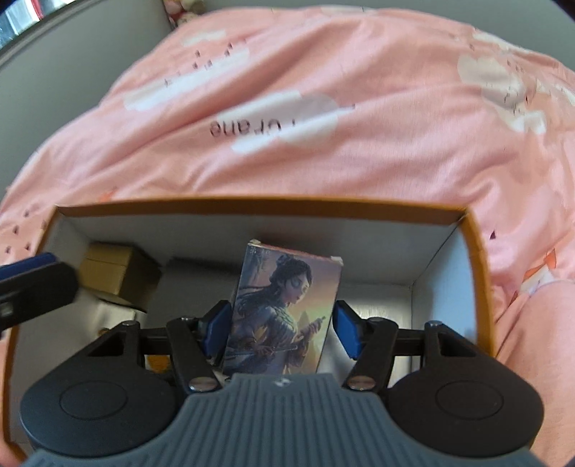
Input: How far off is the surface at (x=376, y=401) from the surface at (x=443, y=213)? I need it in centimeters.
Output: About 11 centimetres.
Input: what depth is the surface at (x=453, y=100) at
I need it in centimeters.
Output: 22 centimetres.
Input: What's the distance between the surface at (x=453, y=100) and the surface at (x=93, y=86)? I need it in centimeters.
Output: It comes to 158 centimetres.
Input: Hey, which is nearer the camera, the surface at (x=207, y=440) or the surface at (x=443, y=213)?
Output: I'd say the surface at (x=207, y=440).
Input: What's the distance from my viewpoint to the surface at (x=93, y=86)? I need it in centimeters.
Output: 99 centimetres from the camera.
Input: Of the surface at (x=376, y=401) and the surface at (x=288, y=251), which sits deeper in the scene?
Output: I'd go with the surface at (x=288, y=251).
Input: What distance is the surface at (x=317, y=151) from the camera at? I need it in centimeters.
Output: 25 centimetres.
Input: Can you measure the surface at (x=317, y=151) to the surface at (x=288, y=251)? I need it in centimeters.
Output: roughly 15 centimetres
